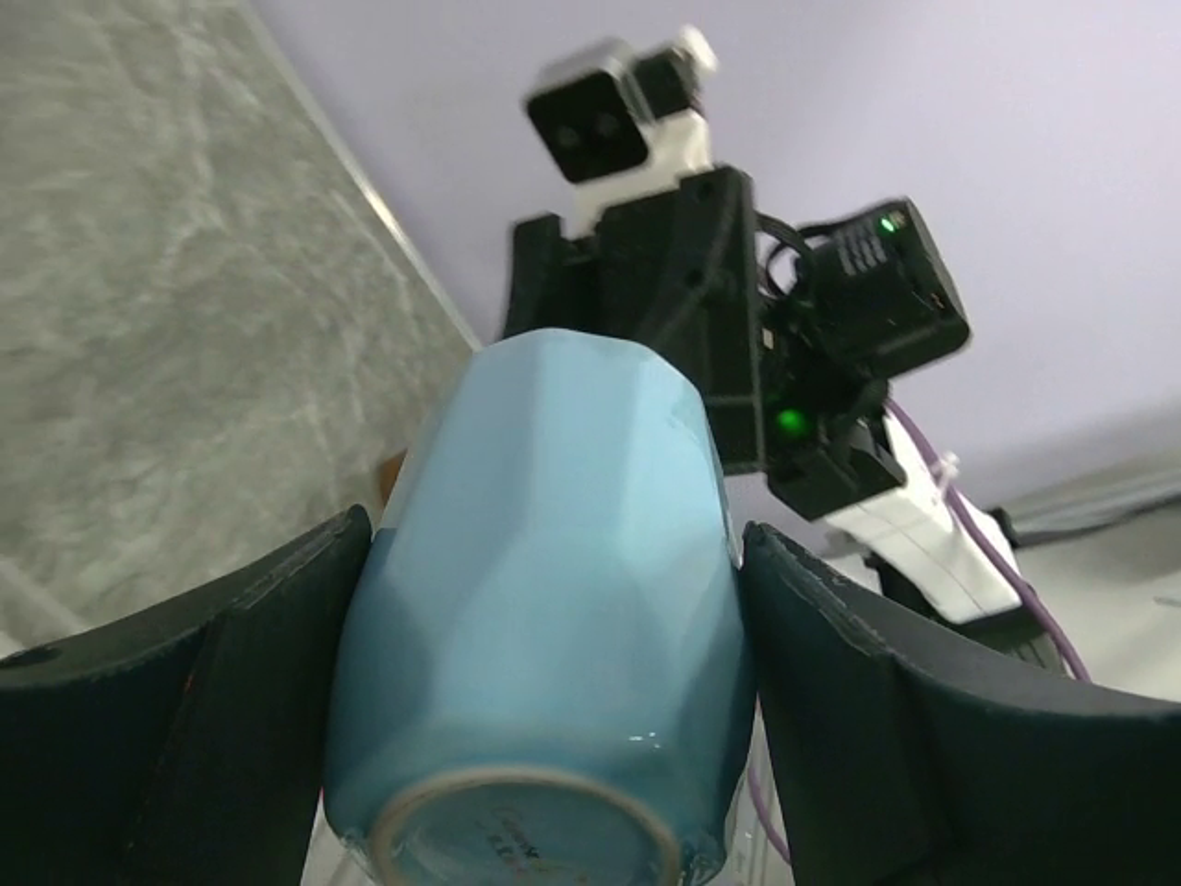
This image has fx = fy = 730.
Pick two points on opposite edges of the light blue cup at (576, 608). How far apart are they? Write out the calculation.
Actual size: about 6.4 cm
Edge pixels: (351, 608), (737, 608)
Size in the image = 737 - 351 = 386 px
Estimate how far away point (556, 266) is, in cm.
26.7
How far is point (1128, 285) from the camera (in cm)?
63.6
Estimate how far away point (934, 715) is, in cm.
6.4
